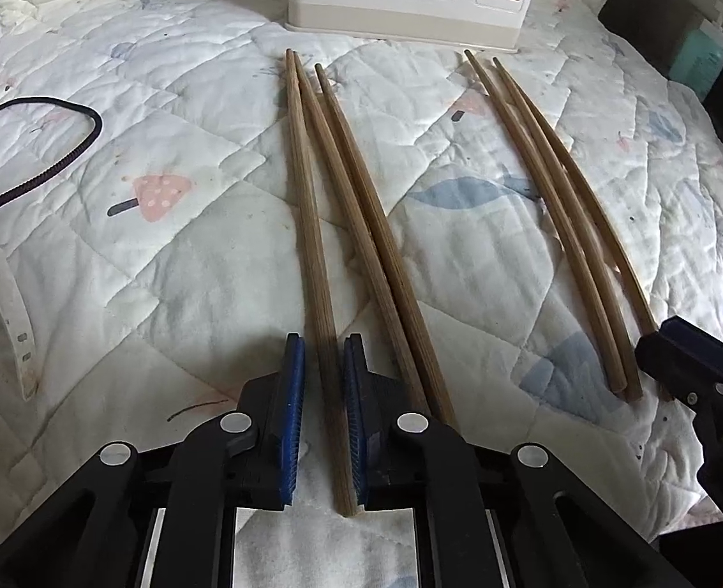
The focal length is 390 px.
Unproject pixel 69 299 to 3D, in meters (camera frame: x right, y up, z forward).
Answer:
(-0.109, -0.006, 0.119)

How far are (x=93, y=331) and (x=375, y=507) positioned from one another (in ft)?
0.36

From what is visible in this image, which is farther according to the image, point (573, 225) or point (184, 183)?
point (573, 225)

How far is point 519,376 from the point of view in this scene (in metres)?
0.14

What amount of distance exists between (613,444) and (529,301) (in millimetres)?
70

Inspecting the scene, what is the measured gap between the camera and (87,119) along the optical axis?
164 mm

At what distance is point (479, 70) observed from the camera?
0.741 ft

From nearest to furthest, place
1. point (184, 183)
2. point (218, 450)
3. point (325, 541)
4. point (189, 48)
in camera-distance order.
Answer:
point (218, 450), point (325, 541), point (184, 183), point (189, 48)

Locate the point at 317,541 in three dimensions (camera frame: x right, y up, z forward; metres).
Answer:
(-0.011, -0.074, 0.100)

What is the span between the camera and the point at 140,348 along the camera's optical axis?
118 mm

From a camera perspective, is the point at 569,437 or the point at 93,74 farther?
the point at 93,74

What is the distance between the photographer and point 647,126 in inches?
9.63

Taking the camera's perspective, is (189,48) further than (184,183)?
Yes

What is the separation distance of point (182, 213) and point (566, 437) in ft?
0.56

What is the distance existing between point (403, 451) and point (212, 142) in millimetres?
157

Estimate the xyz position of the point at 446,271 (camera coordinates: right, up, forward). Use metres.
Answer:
(0.033, 0.008, 0.150)

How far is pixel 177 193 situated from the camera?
14.9 cm

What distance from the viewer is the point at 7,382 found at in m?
0.10

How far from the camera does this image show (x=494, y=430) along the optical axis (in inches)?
4.89

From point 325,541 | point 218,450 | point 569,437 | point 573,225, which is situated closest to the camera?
point 218,450

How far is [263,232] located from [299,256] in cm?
1.7

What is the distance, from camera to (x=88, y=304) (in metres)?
0.12

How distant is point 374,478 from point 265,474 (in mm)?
21
